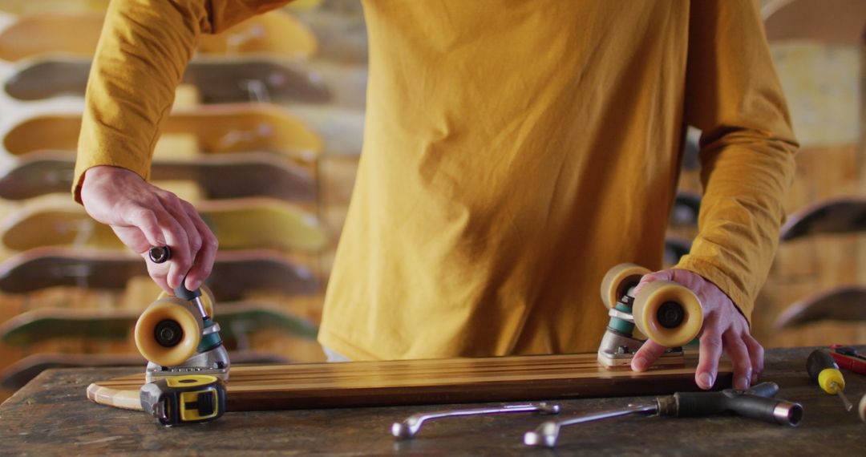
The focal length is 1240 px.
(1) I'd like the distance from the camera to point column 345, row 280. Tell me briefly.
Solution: Roughly 1.53 m.
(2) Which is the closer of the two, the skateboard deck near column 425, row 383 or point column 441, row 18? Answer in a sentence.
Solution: It's the skateboard deck near column 425, row 383.
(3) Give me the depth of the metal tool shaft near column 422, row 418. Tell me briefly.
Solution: Around 1.09 m.
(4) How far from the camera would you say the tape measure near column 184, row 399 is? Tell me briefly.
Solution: About 1.11 m from the camera.
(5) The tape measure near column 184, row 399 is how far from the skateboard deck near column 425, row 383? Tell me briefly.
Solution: roughly 0.23 m
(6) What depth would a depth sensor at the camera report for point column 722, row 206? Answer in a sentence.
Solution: Its depth is about 1.34 m.
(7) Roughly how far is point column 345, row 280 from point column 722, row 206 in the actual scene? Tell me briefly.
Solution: About 0.47 m.
